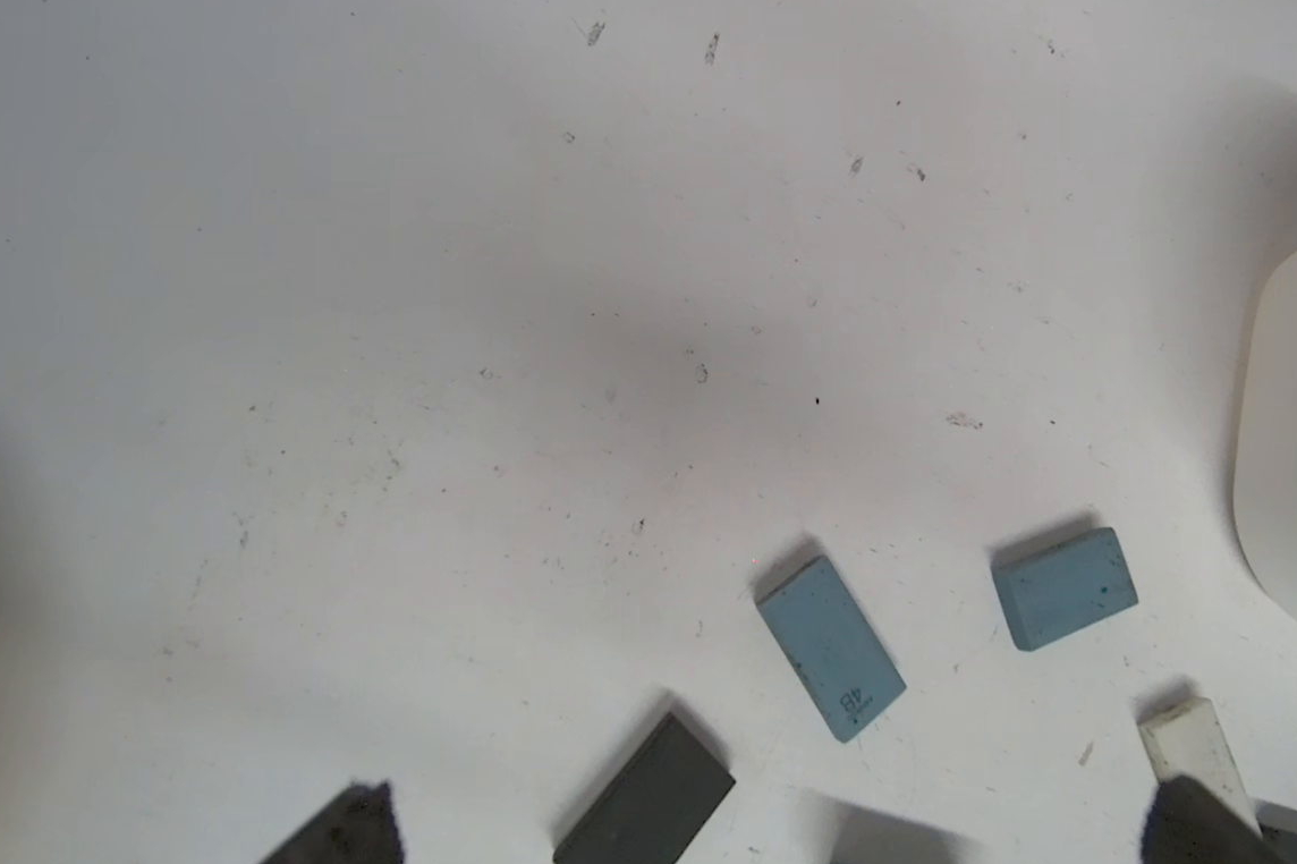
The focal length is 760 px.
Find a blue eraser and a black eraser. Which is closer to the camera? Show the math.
Blue eraser: at (846, 668), depth ≈ 22.4 cm
Black eraser: at (626, 843), depth ≈ 20.0 cm
Comparison: 20.0 < 22.4
Closer: black eraser
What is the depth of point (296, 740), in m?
0.194
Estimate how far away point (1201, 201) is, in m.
0.310
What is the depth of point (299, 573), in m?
0.202
